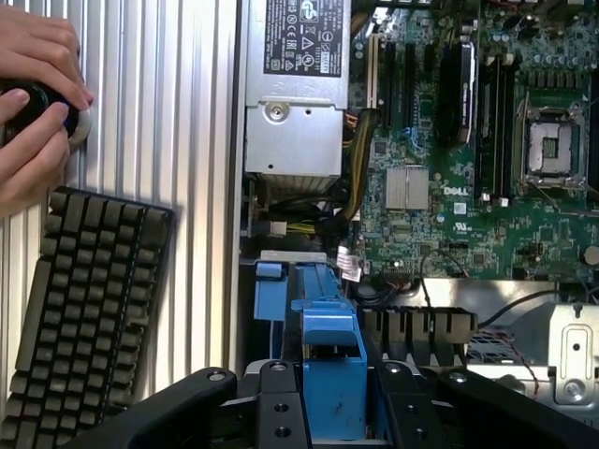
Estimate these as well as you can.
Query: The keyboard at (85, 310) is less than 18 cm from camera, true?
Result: No
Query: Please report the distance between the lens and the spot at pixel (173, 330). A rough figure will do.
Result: The estimated depth of the spot at pixel (173, 330) from the camera is 0.41 m.
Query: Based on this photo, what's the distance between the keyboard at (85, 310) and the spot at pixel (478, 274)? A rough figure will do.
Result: The vector from the keyboard at (85, 310) to the spot at pixel (478, 274) has a length of 0.41 m.
